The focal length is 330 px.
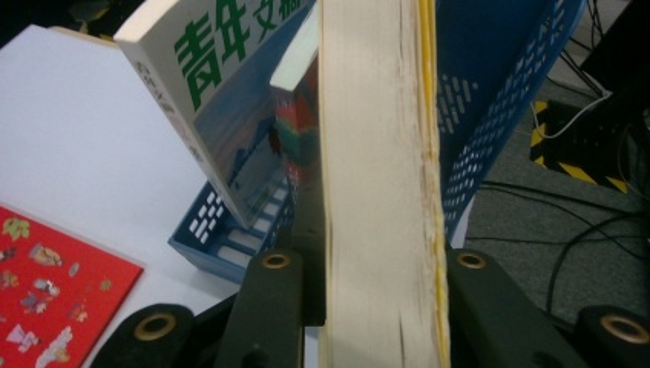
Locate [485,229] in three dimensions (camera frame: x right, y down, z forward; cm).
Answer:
(52.9, 14.9, 109.5)

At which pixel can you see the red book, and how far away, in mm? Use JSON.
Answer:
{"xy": [52, 282], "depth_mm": 370}

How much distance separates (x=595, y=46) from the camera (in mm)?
1118

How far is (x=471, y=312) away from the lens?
0.061 meters

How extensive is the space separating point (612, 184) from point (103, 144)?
1.496 meters

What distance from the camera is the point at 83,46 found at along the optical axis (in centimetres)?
56.3

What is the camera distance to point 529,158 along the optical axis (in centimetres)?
121.0

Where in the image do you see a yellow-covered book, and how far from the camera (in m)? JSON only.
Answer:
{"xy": [379, 190], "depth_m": 0.071}

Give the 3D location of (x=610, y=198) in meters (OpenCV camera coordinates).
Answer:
(0.986, 0.050, 1.139)

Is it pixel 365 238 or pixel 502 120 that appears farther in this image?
pixel 502 120

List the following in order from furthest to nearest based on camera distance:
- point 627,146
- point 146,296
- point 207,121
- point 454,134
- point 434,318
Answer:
point 627,146, point 454,134, point 146,296, point 207,121, point 434,318

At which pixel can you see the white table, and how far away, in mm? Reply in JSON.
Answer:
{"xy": [69, 131], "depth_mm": 480}

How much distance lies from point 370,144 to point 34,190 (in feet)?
1.752

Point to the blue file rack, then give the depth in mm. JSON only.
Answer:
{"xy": [497, 115], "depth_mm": 299}

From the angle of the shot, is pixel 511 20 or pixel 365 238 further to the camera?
pixel 511 20

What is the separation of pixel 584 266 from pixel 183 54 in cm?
127.1

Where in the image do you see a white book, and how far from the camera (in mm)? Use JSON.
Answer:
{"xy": [207, 85], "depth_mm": 253}

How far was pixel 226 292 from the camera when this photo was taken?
0.377m

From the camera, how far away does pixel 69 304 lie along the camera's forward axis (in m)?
0.360

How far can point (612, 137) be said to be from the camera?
1185 mm

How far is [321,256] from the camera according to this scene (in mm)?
81

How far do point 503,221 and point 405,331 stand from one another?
1194mm
